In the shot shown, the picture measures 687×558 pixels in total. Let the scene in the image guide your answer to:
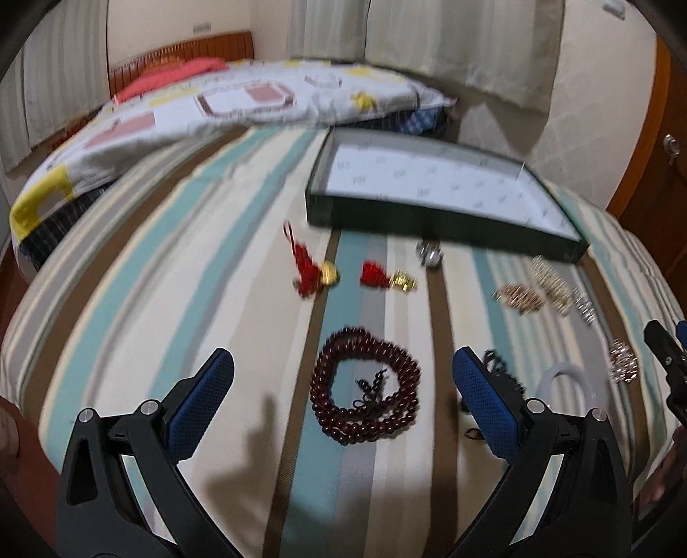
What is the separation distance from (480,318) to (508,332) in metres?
0.027

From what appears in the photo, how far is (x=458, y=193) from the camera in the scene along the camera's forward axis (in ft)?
1.004

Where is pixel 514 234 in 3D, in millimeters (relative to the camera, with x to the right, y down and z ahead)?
(169, -42, 221)

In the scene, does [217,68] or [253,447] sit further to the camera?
[217,68]

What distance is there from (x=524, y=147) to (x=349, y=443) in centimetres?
106.1

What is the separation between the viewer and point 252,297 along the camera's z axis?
0.601 ft

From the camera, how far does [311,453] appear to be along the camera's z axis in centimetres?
11.8

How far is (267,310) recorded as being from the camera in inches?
6.98

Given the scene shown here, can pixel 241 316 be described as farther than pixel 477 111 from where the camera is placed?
No

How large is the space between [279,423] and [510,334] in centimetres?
17.6

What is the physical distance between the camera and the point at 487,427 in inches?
2.89

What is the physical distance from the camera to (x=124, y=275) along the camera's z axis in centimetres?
18.5

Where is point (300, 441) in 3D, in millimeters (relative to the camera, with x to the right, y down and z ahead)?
(-23, 89, 122)

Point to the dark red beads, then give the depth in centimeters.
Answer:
(365,401), 13.4 centimeters

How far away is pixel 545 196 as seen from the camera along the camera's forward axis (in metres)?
0.302

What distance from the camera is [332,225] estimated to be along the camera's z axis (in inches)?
9.35

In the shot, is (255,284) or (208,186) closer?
(255,284)

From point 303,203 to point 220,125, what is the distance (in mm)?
401
